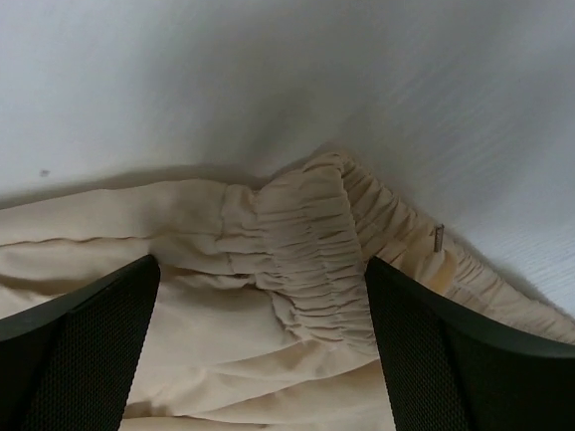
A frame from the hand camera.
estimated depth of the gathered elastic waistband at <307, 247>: 6 in
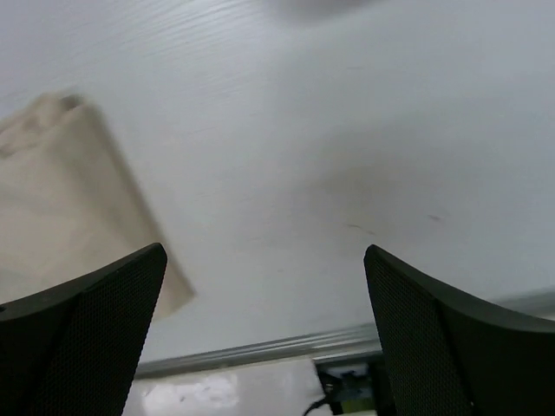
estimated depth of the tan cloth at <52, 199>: 13 in
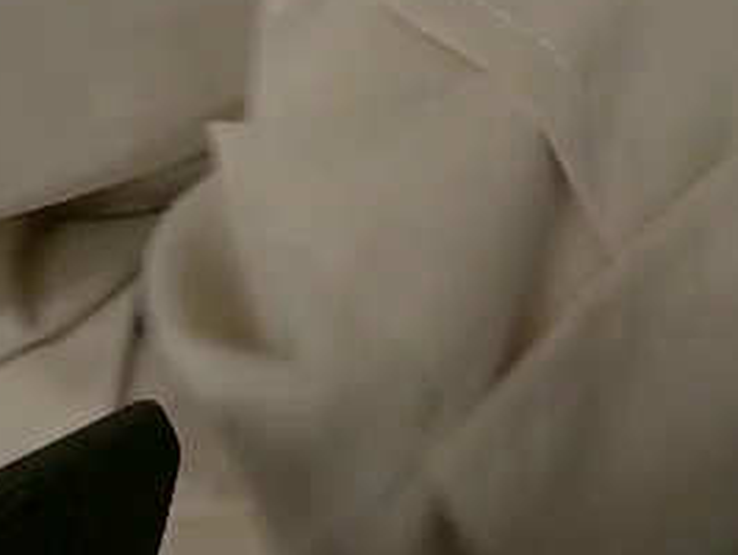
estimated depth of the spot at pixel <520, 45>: 6 in
